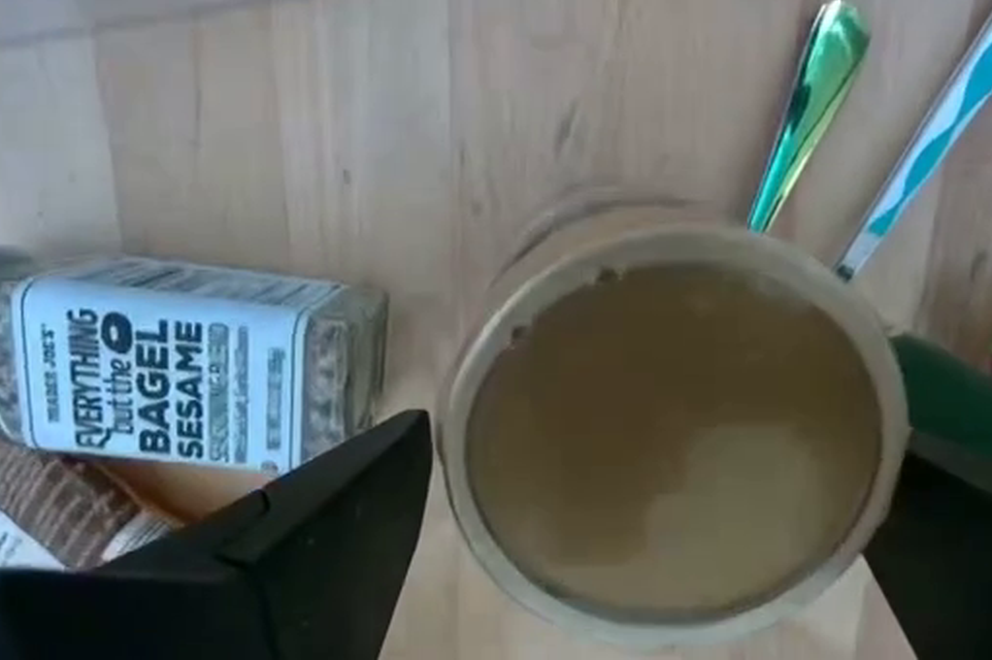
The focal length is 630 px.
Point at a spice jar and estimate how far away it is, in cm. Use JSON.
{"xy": [136, 358], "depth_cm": 13.7}
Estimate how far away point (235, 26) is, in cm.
16.0
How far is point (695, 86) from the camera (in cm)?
16.7
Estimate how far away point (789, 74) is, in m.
0.167
